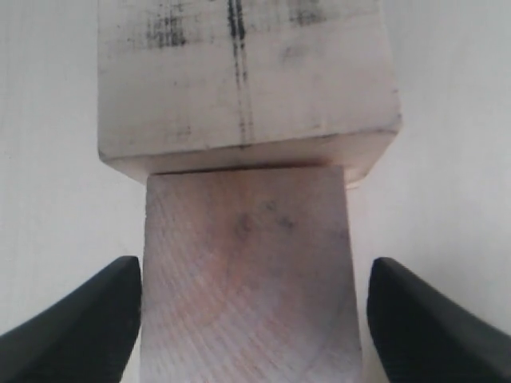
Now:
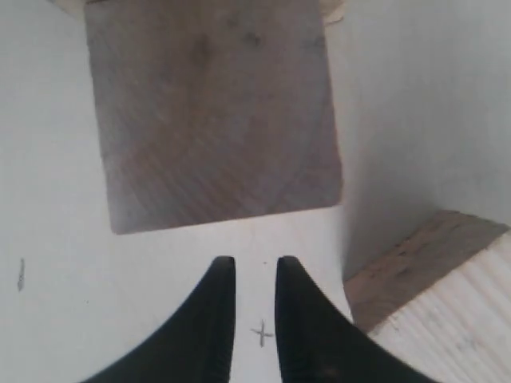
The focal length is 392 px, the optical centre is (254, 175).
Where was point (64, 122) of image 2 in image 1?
[99, 245]
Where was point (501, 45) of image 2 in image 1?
[504, 229]
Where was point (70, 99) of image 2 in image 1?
[109, 225]
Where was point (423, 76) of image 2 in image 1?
[434, 247]
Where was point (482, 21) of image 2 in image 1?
[487, 206]
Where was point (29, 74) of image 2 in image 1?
[77, 198]
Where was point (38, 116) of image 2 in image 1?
[76, 236]
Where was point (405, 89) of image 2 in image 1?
[417, 257]
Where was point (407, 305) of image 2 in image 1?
out of view
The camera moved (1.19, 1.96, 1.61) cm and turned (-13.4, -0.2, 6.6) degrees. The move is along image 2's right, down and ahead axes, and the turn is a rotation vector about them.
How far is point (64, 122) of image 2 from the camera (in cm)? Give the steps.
Match in image 1: (99, 245)
Lens distortion: small
Corrected for the turn = (99, 245) rotated by (13.4, 0.2, -6.6) degrees = (107, 170)
Parallax in y = 170 - 122 = 48 px
Pixels from centre = 170 - 175 = -5 px
Depth = (focal length × move down - pixels from centre × move ahead) / parallax = (392 × 1.96 - (-5) × 1.61) / 48 = (768.32 - (-8.05)) / 48 = 776.37 / 48 = 16.2 cm
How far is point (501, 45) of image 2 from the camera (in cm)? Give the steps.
Match in image 1: (504, 229)
Lens distortion: small
Corrected for the turn = (504, 229) rotated by (13.4, 0.2, -6.6) degrees = (506, 108)
Parallax in y = 108 - 45 = 63 px
Pixels from centre = 108 - 175 = -67 px
Depth = (focal length × move down - pixels from centre × move ahead) / parallax = (392 × 1.96 - (-67) × 1.61) / 63 = (768.32 - (-107.87)) / 63 = 876.19 / 63 = 13.9 cm
